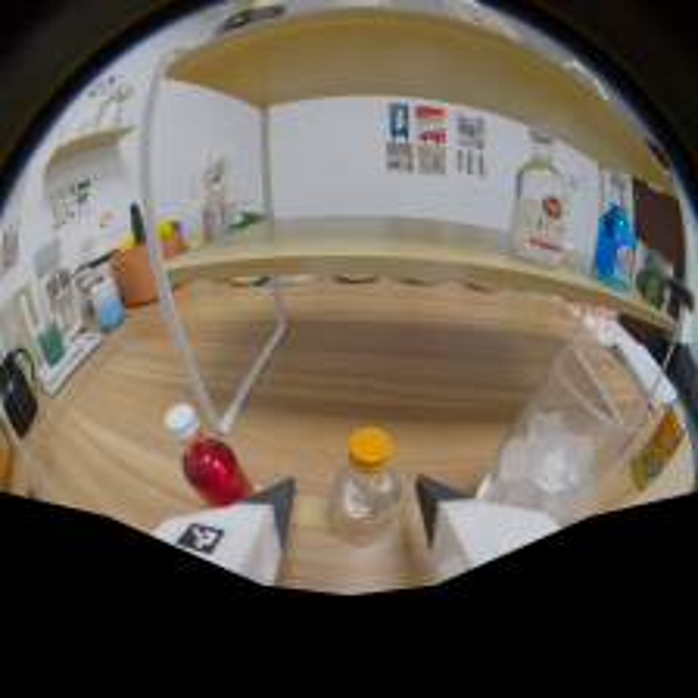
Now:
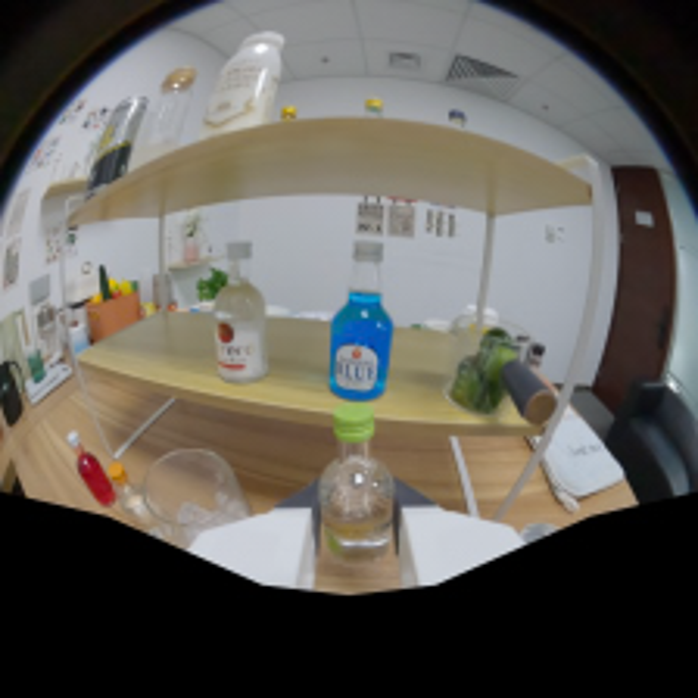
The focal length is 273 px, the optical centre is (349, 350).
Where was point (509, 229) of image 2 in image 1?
hidden
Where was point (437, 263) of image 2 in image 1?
[470, 200]
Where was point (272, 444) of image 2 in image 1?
[442, 367]
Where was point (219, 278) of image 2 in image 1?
[252, 221]
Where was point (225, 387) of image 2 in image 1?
[545, 271]
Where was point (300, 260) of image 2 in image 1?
[329, 199]
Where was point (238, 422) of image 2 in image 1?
[384, 349]
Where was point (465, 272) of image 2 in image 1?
[497, 210]
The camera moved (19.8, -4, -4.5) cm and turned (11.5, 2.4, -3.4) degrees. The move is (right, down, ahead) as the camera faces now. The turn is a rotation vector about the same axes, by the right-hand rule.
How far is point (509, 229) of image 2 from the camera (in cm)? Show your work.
Match in image 1: hidden, so can't triangulate
Depth by eye ≈ 162.7 cm
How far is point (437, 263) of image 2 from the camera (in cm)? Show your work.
Match in image 1: (470, 200)
Lens distortion: too large to triangulate
Depth by eye ≈ 180.0 cm
